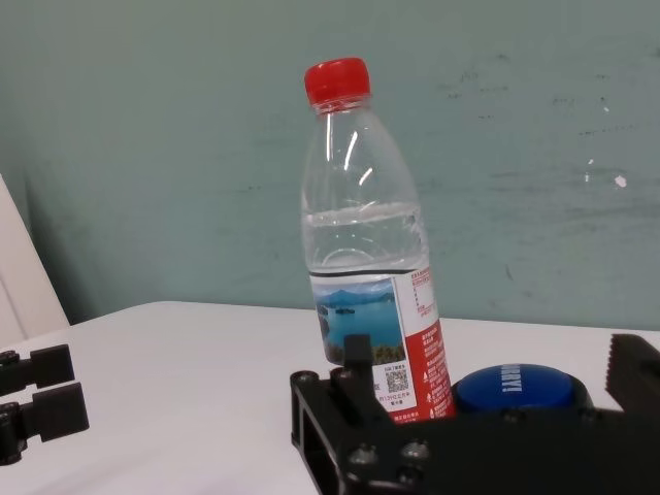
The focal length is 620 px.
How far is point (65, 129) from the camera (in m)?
1.085
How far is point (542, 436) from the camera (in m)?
0.113
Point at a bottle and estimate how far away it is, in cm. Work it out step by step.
Location: (365, 244)
Opposite edges: (304, 252), (425, 232)
Size in pixels = √((425 − 304)² + (252 − 232)²) = 123 px
Real size ≈ 6.2 cm
Distance = focal length × real size / size in pixels = 620 × 6.2 / 123 = 31.3 cm
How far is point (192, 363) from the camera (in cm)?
63.7
